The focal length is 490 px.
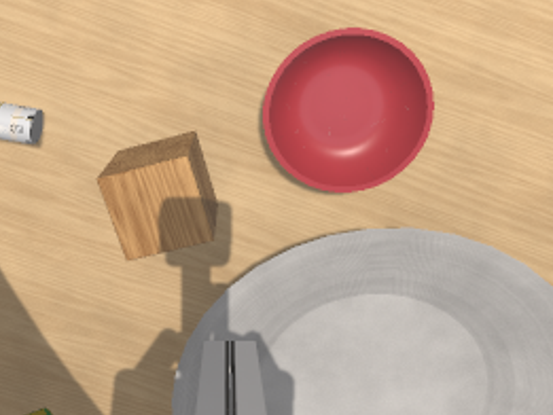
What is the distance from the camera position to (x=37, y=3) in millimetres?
218

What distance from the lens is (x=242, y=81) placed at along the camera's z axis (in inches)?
9.53

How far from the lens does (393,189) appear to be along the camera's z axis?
0.27 m

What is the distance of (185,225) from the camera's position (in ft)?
0.74

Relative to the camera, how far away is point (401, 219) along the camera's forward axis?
0.920 ft

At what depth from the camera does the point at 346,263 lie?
0.27m

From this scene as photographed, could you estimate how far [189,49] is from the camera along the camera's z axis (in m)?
0.23

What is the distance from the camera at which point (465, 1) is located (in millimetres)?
234
